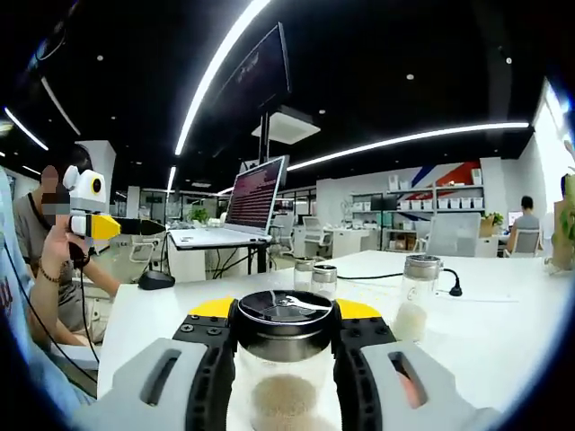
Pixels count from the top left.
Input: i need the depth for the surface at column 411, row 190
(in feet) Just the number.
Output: 14
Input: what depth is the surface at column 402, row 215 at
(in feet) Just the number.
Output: 15
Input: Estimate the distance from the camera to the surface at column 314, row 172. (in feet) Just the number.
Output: 19
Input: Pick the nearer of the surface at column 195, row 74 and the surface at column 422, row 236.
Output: surface at column 195, row 74
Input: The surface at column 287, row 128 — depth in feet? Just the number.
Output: 10
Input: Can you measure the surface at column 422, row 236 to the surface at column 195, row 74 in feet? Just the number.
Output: 14
